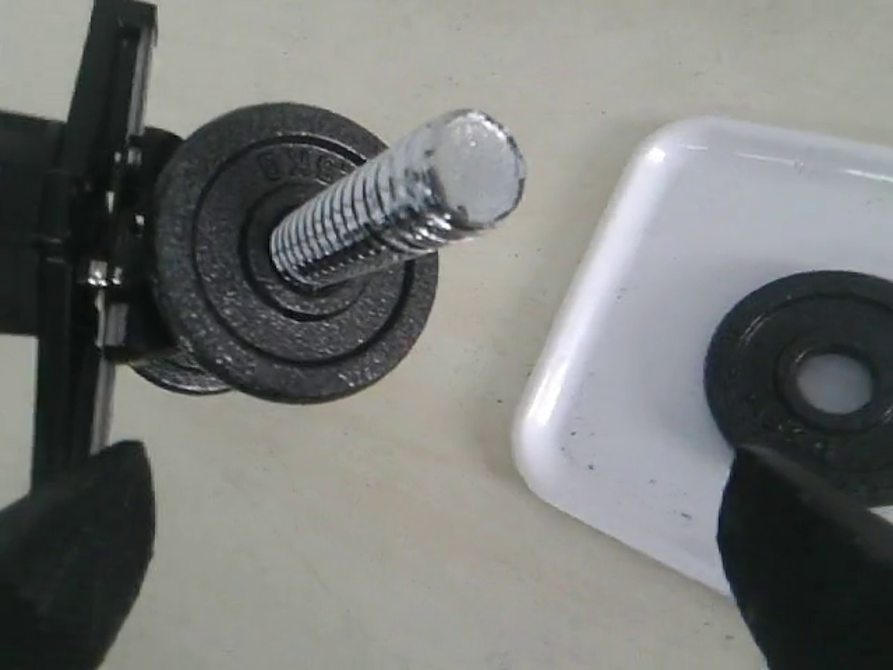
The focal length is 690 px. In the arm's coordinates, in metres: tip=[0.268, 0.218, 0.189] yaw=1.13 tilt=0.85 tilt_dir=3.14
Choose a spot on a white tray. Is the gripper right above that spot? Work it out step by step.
White tray: pixel (727, 205)
Going straight down, the gripper lands at: (636, 550)
Gap right in the image ~ 0.055 m
Gap up in the image ~ 0.150 m
Image right, in the arm's axes = (cos(yaw), sin(yaw)) = (cos(1.13), sin(1.13)) = (0.427, 0.904)
Image up, in the arm's axes = (-sin(yaw), cos(yaw)) = (-0.904, 0.427)
Move = gap right * image right + gap up * image up = 0.055 * (0.427, 0.904) + 0.150 * (-0.904, 0.427) = (-0.112, 0.114) m
Goal = tip + move = (0.268, 0.218) + (-0.112, 0.114) = (0.156, 0.332) m
Distance to move = sqrt((-0.112)**2 + 0.114**2) = 0.160 m
Lined up (within 0.02 m)? 0.160 >= 0.02, so no
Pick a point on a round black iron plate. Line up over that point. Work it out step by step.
Round black iron plate: pixel (807, 314)
Going straight down, the gripper lands at: (636, 550)
Gap right in the image ~ 0.077 m
Gap up in the image ~ 0.088 m
Image right, in the arm's axes = (cos(yaw), sin(yaw)) = (cos(1.13), sin(1.13)) = (0.427, 0.904)
Image up, in the arm's axes = (-sin(yaw), cos(yaw)) = (-0.904, 0.427)
Move = gap right * image right + gap up * image up = 0.077 * (0.427, 0.904) + 0.088 * (-0.904, 0.427) = (-0.047, 0.107) m
Goal = tip + move = (0.268, 0.218) + (-0.047, 0.107) = (0.221, 0.325) m
Distance to move = sqrt((-0.047)**2 + 0.107**2) = 0.117 m
Lined up to begin with (within 0.02 m)? 0.117 >= 0.02, so no
